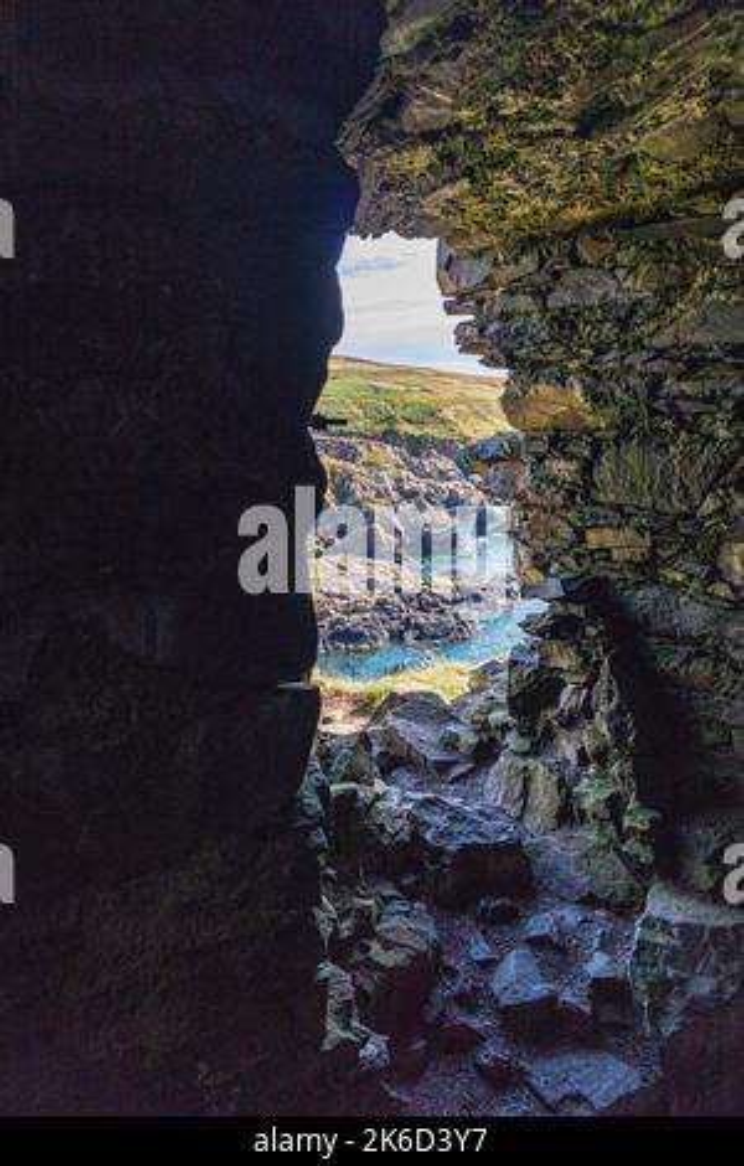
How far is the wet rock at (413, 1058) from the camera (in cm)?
537.1
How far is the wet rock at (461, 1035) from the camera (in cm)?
563.3
